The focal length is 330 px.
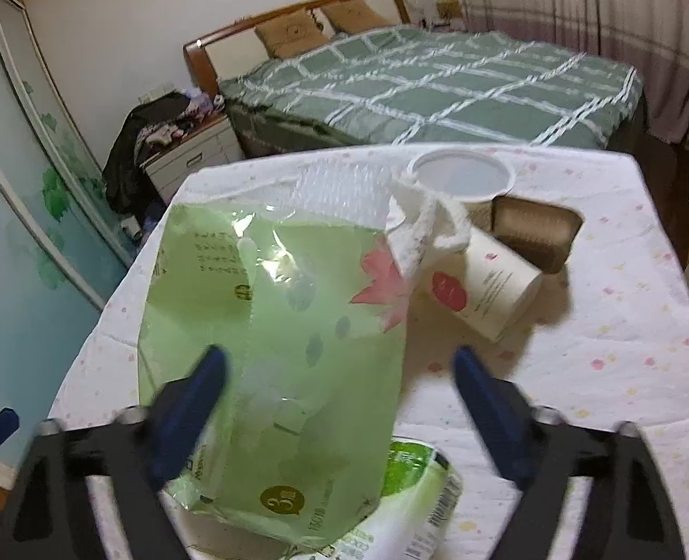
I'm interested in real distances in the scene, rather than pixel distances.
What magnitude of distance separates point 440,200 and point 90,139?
7.713 feet

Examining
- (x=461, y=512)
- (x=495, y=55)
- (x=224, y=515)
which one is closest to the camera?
(x=224, y=515)

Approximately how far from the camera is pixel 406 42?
1.810 meters

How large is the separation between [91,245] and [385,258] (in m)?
1.468

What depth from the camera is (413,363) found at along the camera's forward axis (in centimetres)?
21.1

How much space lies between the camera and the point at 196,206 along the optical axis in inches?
5.01

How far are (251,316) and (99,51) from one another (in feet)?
7.832

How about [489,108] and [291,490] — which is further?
[489,108]

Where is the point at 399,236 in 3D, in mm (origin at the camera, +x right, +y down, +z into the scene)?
(31, -24, 177)

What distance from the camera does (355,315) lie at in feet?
0.376

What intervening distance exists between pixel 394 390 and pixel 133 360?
27.7 cm

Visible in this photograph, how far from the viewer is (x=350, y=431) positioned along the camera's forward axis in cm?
10.6

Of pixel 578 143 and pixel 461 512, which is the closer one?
pixel 461 512

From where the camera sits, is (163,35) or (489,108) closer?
(489,108)

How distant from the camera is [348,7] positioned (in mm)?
1855

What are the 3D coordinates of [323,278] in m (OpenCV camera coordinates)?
(-0.008, 0.000, 0.118)

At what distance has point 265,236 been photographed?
0.122 m

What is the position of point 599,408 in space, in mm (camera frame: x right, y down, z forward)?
(164, 85, 149)

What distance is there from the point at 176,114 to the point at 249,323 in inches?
77.36

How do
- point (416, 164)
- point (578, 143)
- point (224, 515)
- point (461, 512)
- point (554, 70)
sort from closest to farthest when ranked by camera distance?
point (224, 515), point (461, 512), point (416, 164), point (578, 143), point (554, 70)

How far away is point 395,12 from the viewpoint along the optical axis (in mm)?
2121

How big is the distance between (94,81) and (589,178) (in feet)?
8.003

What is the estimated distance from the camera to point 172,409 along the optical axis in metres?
0.072
